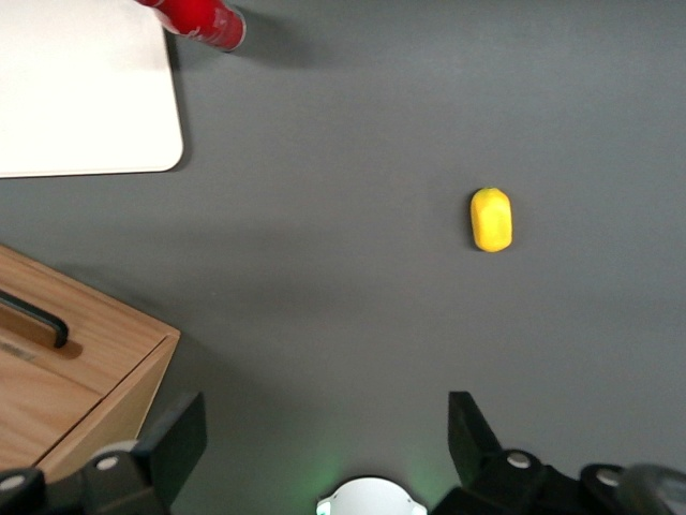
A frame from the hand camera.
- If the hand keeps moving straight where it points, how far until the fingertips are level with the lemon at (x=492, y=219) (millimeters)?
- 347 mm
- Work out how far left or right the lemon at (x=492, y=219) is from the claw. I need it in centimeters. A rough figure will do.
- Right by 18 cm
